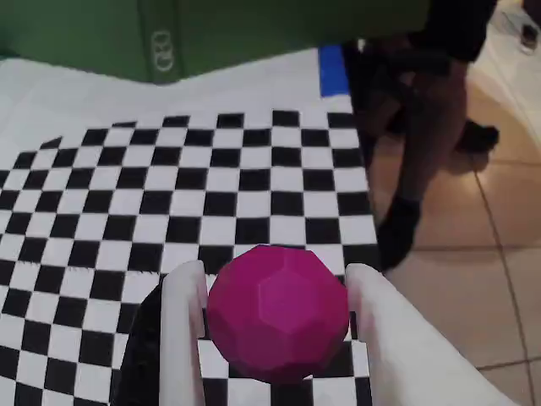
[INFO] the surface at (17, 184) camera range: 27 cm
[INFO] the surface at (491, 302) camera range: 112 cm
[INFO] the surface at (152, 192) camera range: 28 cm
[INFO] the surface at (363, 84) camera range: 47 cm
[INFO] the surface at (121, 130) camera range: 31 cm
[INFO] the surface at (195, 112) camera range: 33 cm
